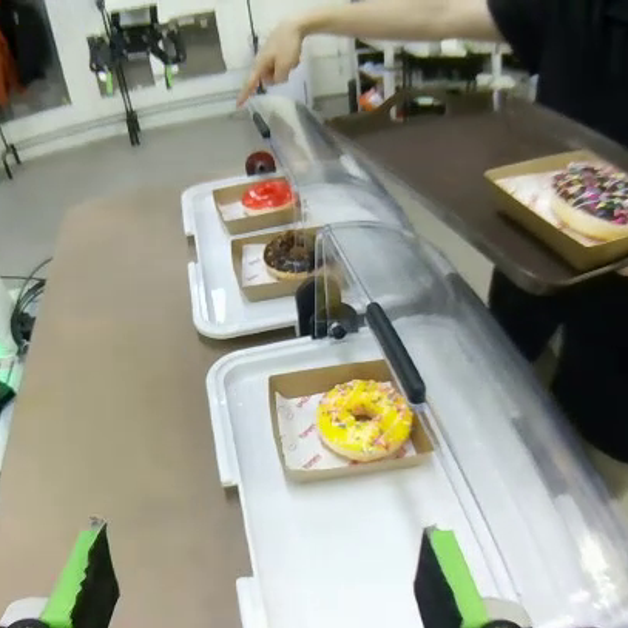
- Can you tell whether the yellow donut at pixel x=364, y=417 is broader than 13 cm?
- nope
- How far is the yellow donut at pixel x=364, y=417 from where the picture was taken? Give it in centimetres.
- 53.8 cm
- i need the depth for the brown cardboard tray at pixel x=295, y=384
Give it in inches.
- 23.4 in
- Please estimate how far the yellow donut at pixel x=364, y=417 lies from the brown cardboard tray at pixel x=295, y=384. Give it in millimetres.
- 90 mm
